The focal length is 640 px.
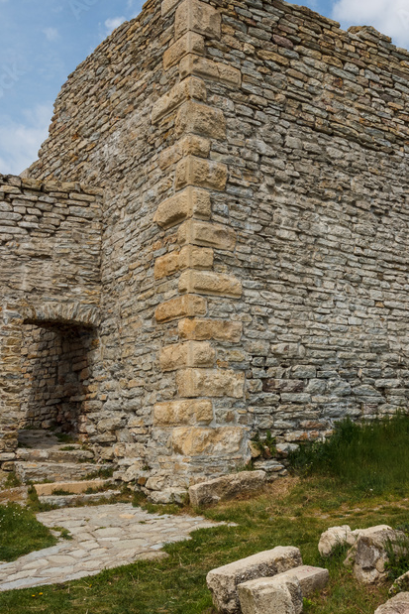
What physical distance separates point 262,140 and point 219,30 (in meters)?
1.46

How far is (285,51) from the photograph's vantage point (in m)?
8.48

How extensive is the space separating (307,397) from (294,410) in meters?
0.26

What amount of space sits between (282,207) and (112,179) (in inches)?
106

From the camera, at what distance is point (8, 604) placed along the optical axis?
4.08m

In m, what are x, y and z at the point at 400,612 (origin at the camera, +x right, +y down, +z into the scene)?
(0.98, 1.52, 3.19)

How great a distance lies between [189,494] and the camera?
257 inches

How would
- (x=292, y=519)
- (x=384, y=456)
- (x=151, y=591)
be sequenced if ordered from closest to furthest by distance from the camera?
(x=151, y=591)
(x=292, y=519)
(x=384, y=456)

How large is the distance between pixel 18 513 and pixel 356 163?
6209 mm

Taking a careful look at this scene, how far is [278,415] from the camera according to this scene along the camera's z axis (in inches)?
296

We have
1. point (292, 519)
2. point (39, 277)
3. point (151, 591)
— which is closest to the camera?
point (151, 591)

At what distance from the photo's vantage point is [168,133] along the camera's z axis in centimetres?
780

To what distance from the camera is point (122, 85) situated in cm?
930

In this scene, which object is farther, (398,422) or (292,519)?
(398,422)

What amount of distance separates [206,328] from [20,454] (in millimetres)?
3061

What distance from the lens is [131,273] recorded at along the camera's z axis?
27.3ft

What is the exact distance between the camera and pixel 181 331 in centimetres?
706

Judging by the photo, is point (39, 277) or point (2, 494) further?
point (39, 277)

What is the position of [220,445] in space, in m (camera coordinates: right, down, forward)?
(0.17, 1.49, 6.92)

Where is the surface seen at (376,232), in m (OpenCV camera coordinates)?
(2.43, -1.05, 8.93)

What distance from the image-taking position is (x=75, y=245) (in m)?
9.12

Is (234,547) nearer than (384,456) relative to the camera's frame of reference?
Yes

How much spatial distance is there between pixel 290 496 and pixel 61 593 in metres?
2.89
